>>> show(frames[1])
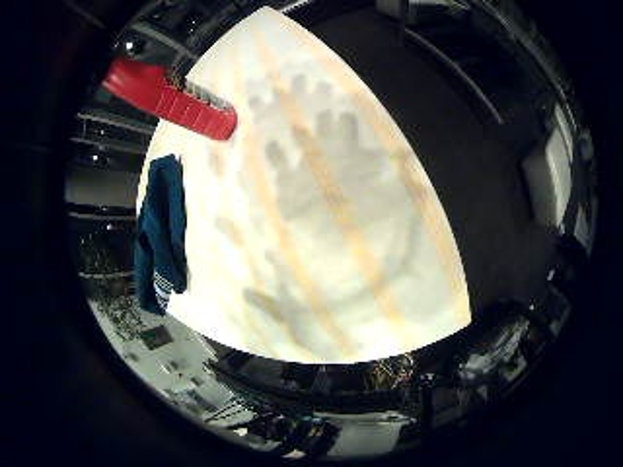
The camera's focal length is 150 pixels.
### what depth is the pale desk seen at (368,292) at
11.4 centimeters

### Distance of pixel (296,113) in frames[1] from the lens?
14.3 centimeters

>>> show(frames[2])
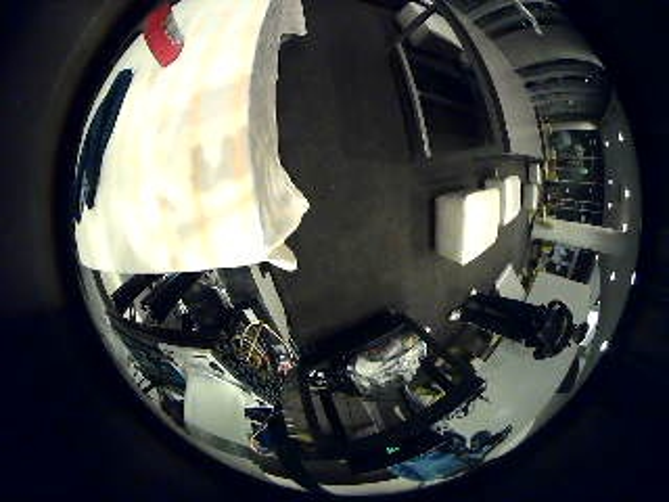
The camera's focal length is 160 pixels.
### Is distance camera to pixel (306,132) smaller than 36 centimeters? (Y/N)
N

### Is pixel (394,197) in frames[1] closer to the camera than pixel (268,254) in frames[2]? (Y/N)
Y

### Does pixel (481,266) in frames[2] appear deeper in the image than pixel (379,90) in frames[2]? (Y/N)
Y

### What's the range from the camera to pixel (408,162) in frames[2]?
102.2 centimeters

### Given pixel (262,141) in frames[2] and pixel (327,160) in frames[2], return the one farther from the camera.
Pixel (327,160) in frames[2]

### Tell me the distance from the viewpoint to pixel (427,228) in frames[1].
10.6 centimeters

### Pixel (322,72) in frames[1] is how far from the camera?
14.0 centimeters

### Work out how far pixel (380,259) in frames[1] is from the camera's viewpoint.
11.4 centimeters

